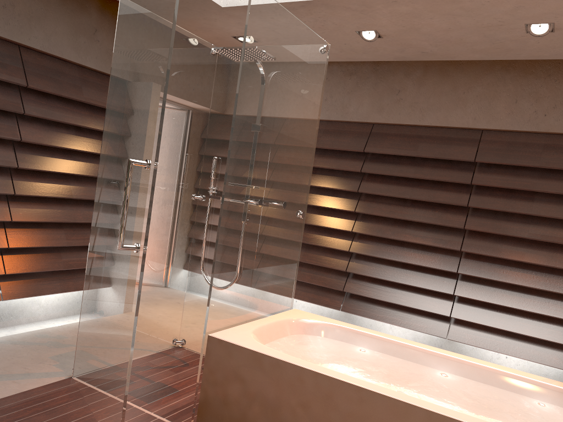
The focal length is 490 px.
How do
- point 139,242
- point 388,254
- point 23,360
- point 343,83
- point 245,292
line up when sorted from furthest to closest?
point 343,83
point 388,254
point 23,360
point 245,292
point 139,242

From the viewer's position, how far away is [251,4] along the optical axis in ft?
7.60

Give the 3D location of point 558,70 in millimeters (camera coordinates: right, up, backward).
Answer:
(2190, 1109, -3850)

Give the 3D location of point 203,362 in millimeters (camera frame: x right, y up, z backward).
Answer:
(-382, -747, -2396)

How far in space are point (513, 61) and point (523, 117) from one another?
0.47 meters

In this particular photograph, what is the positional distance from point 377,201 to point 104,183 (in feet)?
8.68

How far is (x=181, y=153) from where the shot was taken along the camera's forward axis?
10.9 feet

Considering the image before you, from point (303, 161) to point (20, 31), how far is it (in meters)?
2.18

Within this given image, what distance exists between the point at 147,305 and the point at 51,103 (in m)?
1.69

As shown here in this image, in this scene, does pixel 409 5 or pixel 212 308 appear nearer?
pixel 212 308

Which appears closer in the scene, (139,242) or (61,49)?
(139,242)

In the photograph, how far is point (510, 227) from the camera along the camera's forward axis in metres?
3.94

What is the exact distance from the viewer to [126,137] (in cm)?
241

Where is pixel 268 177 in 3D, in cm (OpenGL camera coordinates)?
(-7, 18, -267)

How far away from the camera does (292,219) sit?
2.98 m

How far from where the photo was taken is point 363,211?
4530 mm

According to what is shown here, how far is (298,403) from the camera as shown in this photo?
2.12m

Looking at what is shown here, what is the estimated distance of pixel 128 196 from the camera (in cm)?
209

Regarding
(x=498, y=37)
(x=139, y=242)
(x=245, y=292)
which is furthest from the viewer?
(x=498, y=37)

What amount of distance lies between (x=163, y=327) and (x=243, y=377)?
1.34 m

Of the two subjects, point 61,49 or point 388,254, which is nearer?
point 61,49

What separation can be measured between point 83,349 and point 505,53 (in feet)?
11.6

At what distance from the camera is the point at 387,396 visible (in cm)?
193
